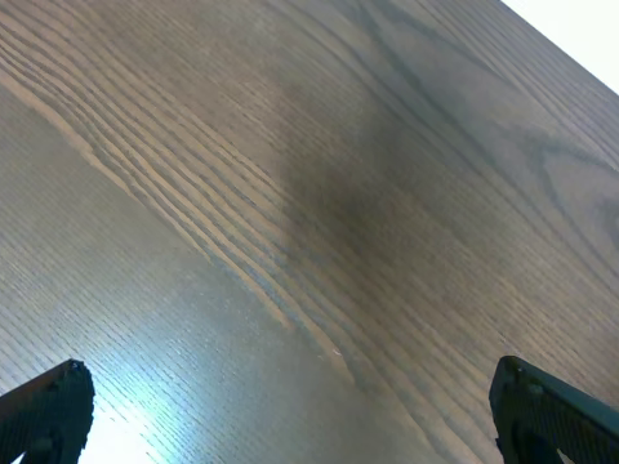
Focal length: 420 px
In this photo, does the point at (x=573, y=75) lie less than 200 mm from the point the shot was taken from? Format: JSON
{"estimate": false}

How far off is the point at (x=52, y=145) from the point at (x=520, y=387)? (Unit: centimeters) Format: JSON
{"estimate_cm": 33.8}

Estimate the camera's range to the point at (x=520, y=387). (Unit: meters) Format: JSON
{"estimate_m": 0.086}

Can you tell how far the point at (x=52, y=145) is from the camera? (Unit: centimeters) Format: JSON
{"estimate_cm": 30.5}

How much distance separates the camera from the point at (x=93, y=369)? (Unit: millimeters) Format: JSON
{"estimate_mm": 283}

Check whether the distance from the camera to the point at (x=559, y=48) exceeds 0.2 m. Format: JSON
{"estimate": true}

